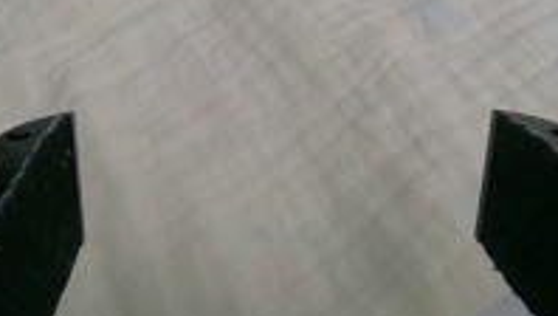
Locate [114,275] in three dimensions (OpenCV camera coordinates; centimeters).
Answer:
(-4.0, 2.8, 14.7)

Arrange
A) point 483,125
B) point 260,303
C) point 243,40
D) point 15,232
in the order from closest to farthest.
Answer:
point 15,232
point 260,303
point 483,125
point 243,40

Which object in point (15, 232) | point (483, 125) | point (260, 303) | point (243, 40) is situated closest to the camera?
point (15, 232)

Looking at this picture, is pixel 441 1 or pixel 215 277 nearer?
pixel 215 277

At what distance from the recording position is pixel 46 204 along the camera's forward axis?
0.285 feet

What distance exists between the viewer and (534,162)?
0.09 metres

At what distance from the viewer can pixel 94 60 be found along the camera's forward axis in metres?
0.19

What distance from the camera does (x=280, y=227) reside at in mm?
151

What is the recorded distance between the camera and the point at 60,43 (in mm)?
191

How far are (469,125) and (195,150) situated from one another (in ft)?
0.23

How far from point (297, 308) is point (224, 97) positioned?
0.07 metres

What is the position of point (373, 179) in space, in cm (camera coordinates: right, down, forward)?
(2.3, 0.5, 15.7)

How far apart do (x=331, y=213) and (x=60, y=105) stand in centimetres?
8.6

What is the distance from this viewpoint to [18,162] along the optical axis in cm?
8.2

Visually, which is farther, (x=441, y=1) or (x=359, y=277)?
(x=441, y=1)

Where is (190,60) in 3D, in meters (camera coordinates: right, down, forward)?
(-0.027, -0.030, 0.183)

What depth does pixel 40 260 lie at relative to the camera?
0.08 meters

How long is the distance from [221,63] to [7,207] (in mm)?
115

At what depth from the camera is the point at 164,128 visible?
0.558 feet

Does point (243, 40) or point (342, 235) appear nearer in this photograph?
point (342, 235)

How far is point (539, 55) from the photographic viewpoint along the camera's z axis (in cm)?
17.5

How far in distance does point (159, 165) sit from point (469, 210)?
7.9cm
